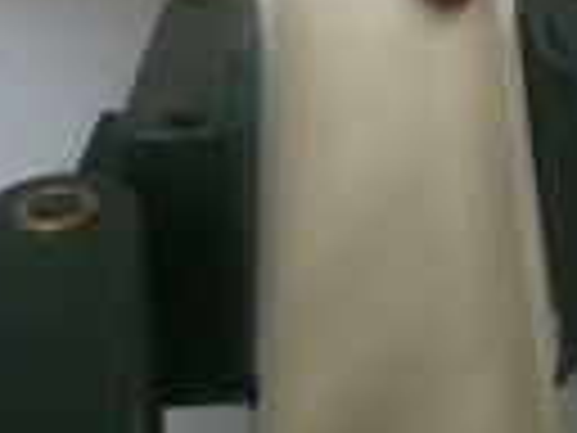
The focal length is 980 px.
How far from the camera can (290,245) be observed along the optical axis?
101mm

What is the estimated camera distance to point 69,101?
130 mm

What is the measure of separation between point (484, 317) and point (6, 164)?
67 mm

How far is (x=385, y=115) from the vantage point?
103mm

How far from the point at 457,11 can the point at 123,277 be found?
0.193 feet

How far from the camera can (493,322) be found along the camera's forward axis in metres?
0.096

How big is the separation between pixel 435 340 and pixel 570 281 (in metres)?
0.021

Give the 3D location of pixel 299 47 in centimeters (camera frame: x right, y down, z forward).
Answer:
(0.1, -1.9, 10.8)

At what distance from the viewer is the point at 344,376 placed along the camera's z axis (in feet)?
0.323

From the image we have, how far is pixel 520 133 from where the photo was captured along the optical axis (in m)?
0.086

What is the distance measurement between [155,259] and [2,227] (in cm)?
1.1

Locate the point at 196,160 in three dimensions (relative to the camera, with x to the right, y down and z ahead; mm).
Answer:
(-6, -4, 68)

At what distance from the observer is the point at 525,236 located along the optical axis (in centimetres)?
8.6

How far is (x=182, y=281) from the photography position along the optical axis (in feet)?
0.234

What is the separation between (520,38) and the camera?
0.087 metres

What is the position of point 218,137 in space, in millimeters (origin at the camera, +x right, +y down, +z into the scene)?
(-5, -6, 68)
